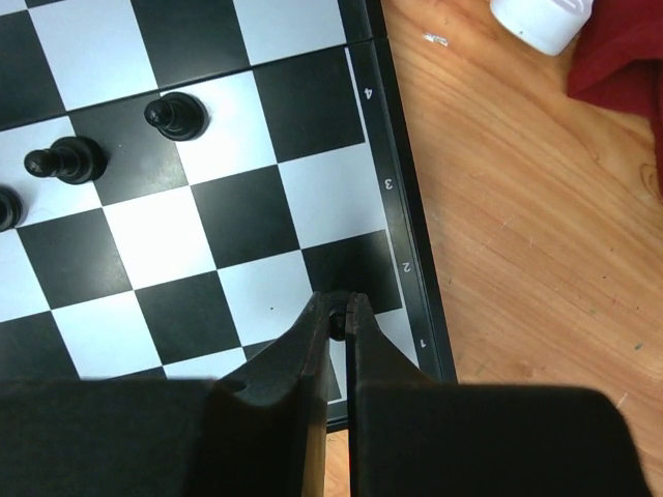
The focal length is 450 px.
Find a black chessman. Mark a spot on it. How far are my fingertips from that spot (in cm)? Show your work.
Where the fingertips would meet: at (341, 304), depth: about 14.9 cm
Black chessman: at (175, 113), depth: about 13.7 cm
Forward = object depth - fingertip depth = 13.7 - 14.9 = -1.2 cm
Right of the fingertips: about -5.1 cm
Down from the fingertips: about -6.1 cm
Straight-line distance = sqrt(forward^2 + right^2 + down^2) = sqrt((-1.2)^2 + (-5.1)^2 + (-6.1)^2) = 8.0 cm
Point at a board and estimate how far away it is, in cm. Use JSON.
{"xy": [161, 264], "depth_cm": 15.9}
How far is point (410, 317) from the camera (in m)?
0.170
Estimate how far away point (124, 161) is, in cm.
15.0
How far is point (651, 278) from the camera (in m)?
0.190
